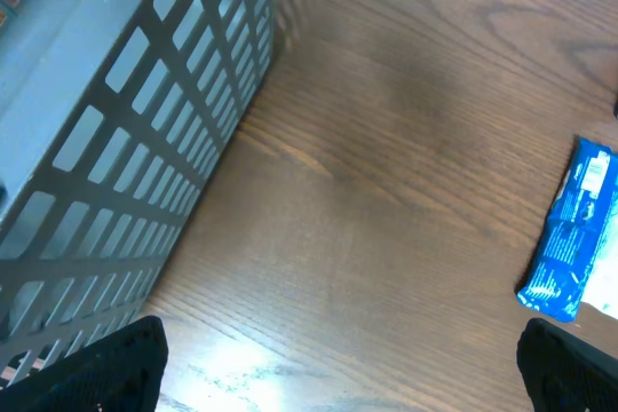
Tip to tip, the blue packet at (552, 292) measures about 18.8 centimeters.
